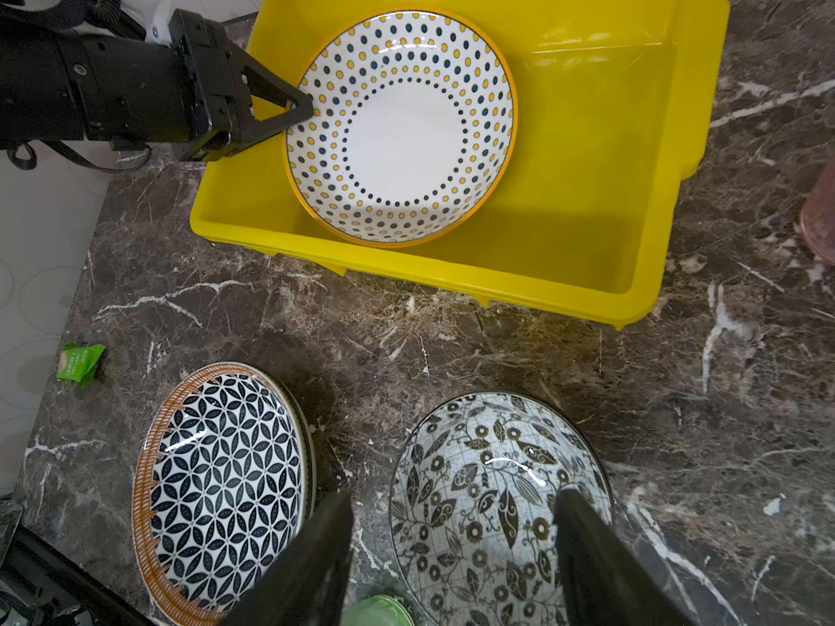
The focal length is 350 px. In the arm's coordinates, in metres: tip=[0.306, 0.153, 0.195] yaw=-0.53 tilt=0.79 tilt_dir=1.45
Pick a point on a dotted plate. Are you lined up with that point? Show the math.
Dotted plate: at (403, 146)
Where the gripper would land, going straight down: (532, 448)
Gap right in the image ≈ -0.106 m
Gap up in the image ≈ 0.240 m
Image right, in the arm's axes = (cos(yaw), sin(yaw)) = (cos(-0.53), sin(-0.53)) = (0.863, -0.506)
Image up, in the arm's axes = (-sin(yaw), cos(yaw)) = (0.506, 0.863)
Move = gap right × image right + gap up × image up = -0.106 × (0.863, -0.506) + 0.240 × (0.506, 0.863) = (0.030, 0.261) m
New position = tip + move = (0.306, 0.153) + (0.030, 0.261) = (0.336, 0.414) m
Distance to move = √(0.030² + 0.261²) = 0.263 m
Lined up (within 0.02 m)? 0.263 ≥ 0.02, so no
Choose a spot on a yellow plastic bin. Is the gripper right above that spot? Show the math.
Yellow plastic bin: at (560, 246)
Where the gripper would land, going straight down: (532, 448)
Gap right in the image ≈ 0.023 m
Gap up in the image ≈ 0.139 m
Image right, in the arm's axes = (cos(yaw), sin(yaw)) = (cos(-0.53), sin(-0.53)) = (0.863, -0.506)
Image up, in the arm's axes = (-sin(yaw), cos(yaw)) = (0.506, 0.863)
Move = gap right × image right + gap up × image up = 0.023 × (0.863, -0.506) + 0.139 × (0.506, 0.863) = (0.090, 0.108) m
New position = tip + move = (0.306, 0.153) + (0.090, 0.108) = (0.396, 0.261) m
Distance to move = √(0.090² + 0.108²) = 0.141 m
Lined up (within 0.02 m)? 0.141 ≥ 0.02, so no
